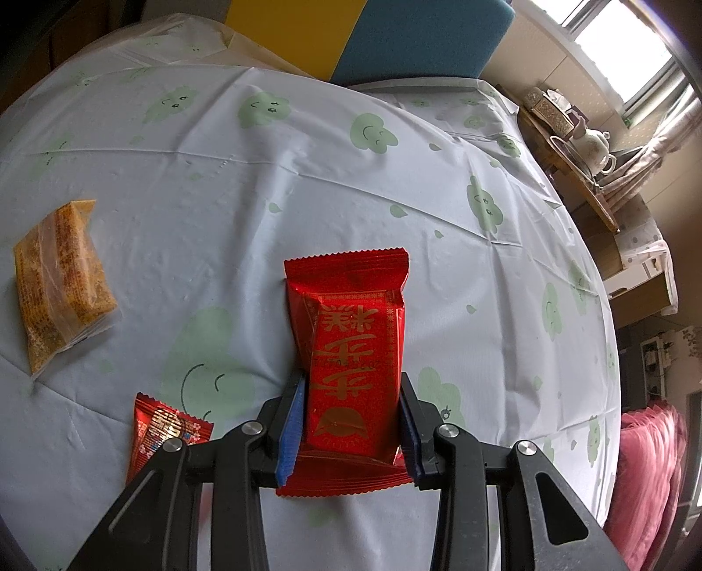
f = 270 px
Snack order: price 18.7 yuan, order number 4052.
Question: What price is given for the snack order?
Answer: The price given for the snack order is 18.7 yuan.

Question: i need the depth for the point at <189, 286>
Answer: 0.117 meters

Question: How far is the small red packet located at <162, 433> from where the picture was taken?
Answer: 0.082 meters

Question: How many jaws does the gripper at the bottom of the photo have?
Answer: Two jaws

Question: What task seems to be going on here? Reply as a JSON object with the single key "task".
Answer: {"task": "gripping a red wrapped packet on the table"}

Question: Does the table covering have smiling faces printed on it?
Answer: Yes, it has green shapes with smiling faces printed on it.

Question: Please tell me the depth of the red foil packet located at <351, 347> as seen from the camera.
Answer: 0.111 meters

